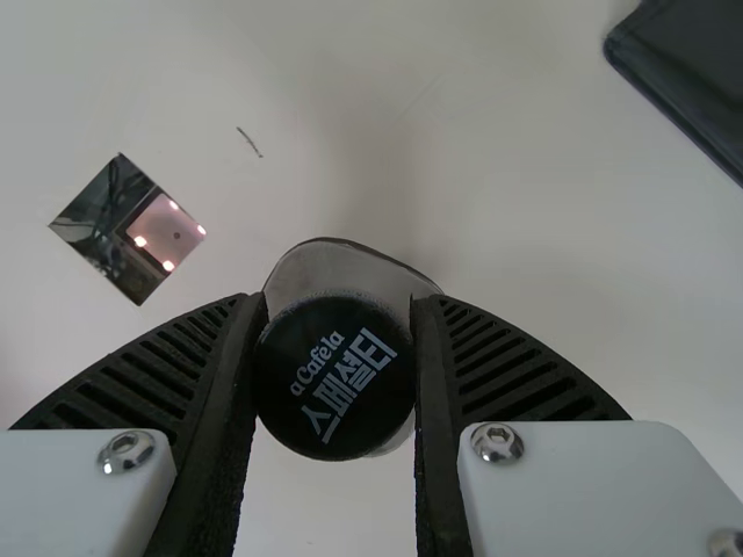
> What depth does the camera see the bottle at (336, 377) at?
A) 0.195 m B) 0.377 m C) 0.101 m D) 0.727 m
C) 0.101 m
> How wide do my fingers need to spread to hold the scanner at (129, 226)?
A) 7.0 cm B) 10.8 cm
A) 7.0 cm
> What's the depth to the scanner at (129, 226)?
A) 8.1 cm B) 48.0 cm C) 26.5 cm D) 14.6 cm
C) 26.5 cm
